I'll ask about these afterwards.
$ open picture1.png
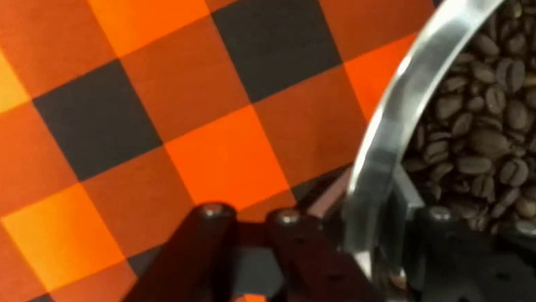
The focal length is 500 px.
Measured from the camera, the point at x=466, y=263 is 0.103 m away.
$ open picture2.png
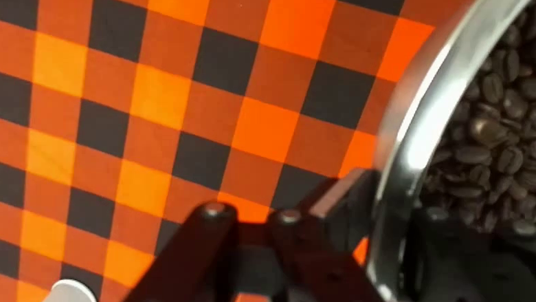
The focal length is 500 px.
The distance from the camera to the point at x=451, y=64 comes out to 0.129 m.
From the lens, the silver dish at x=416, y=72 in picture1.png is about 0.132 m away.
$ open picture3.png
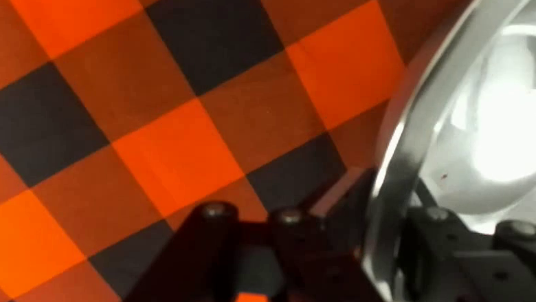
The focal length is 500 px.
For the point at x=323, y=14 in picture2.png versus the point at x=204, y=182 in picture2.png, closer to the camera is the point at x=323, y=14 in picture2.png.
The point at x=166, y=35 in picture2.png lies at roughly 0.360 m from the camera.
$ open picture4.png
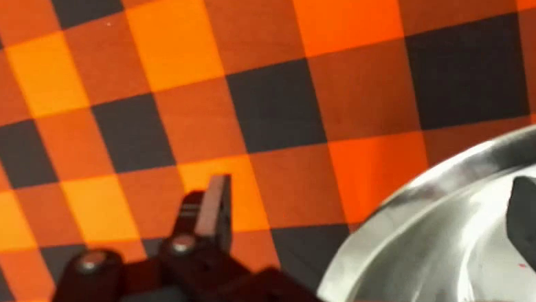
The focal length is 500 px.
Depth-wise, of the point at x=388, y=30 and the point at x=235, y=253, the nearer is the point at x=388, y=30.
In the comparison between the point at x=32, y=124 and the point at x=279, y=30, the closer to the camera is the point at x=279, y=30.
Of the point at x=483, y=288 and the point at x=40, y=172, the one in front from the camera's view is the point at x=483, y=288.
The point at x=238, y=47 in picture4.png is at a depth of 0.231 m.
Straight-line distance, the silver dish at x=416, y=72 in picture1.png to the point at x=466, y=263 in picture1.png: 0.052 m.
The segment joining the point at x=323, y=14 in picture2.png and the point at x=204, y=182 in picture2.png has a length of 0.162 m.
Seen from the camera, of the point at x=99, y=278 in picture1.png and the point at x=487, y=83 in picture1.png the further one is the point at x=99, y=278 in picture1.png.
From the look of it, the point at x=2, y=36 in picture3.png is 0.194 m from the camera.
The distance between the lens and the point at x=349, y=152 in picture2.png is 0.364 m.
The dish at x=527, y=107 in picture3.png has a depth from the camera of 0.201 m.
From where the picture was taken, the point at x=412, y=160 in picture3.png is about 0.133 m away.
